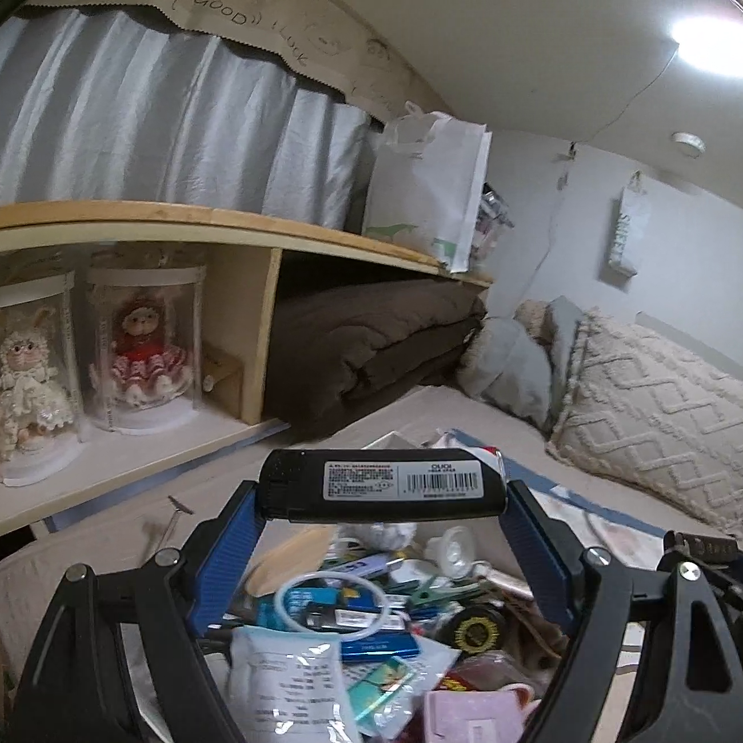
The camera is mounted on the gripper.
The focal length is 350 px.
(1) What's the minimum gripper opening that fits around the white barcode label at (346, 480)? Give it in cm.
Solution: 1.2 centimetres
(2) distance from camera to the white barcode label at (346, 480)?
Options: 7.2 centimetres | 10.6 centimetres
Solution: 10.6 centimetres
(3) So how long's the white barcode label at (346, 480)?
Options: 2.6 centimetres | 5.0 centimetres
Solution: 5.0 centimetres
